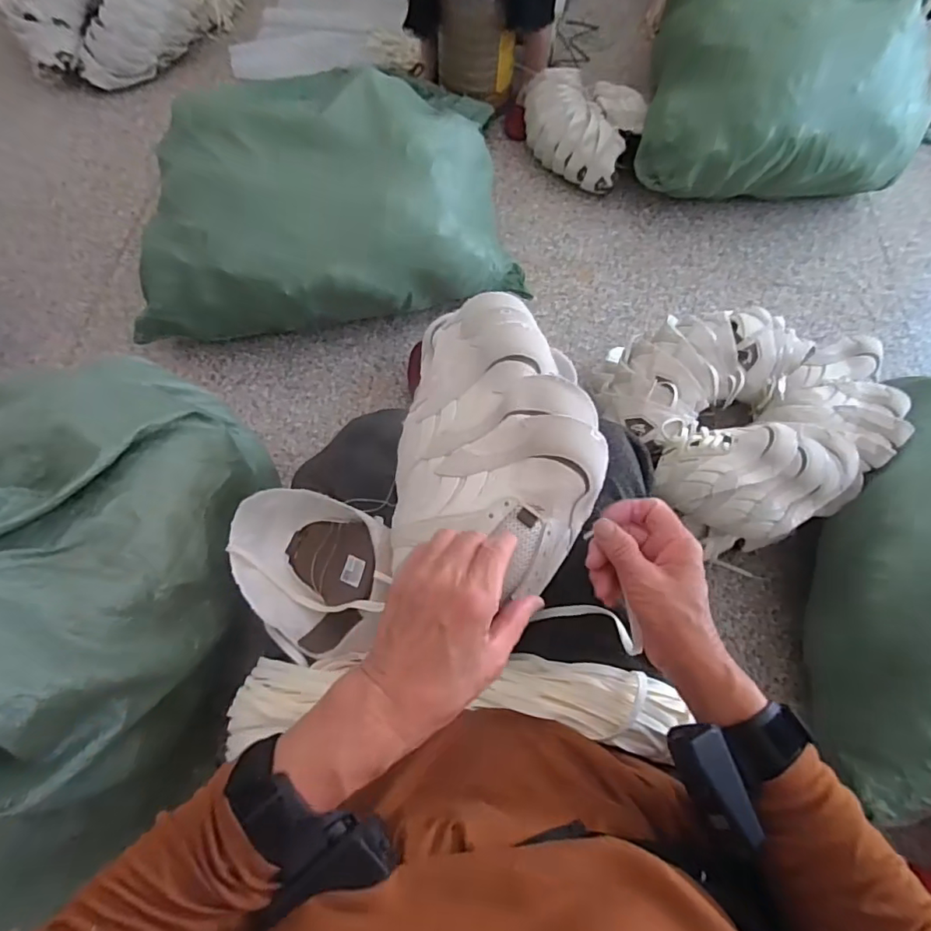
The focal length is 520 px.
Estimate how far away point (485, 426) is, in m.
0.416
